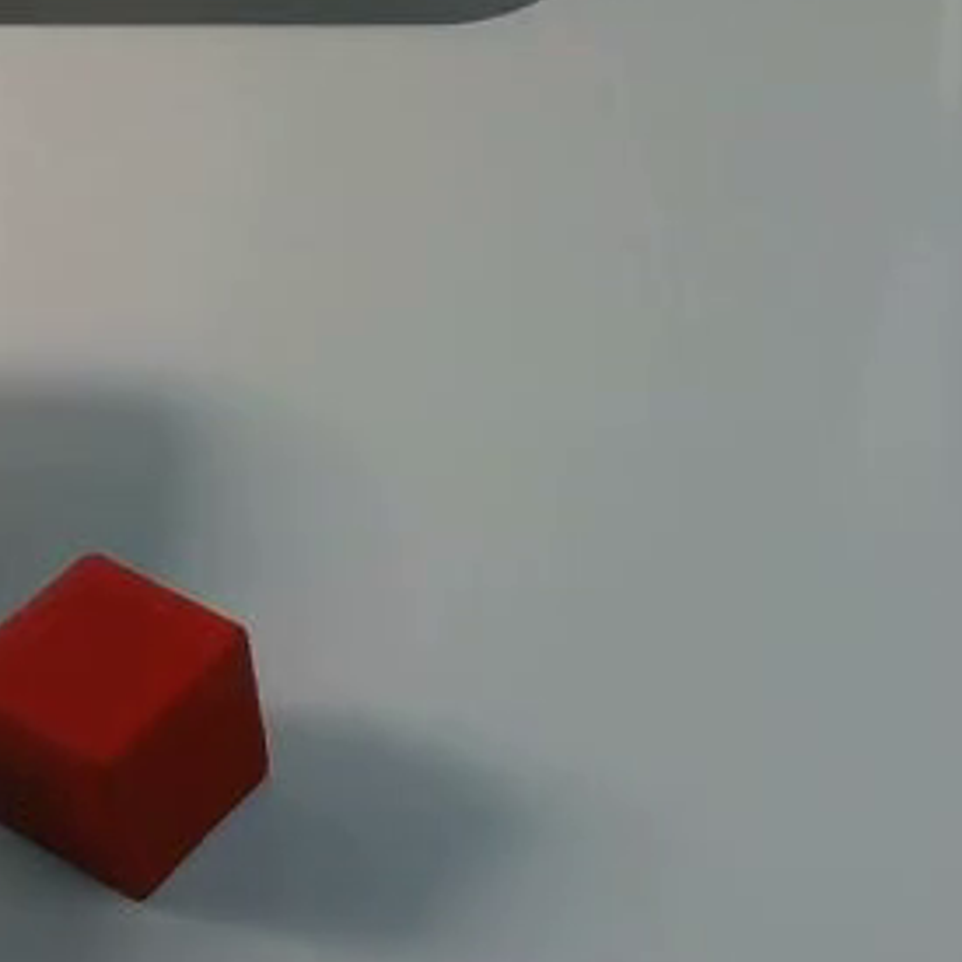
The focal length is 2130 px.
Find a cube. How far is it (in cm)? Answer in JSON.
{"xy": [106, 725], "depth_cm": 46.2}
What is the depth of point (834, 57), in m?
0.724
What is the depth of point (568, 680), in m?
0.538
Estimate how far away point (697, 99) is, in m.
0.711
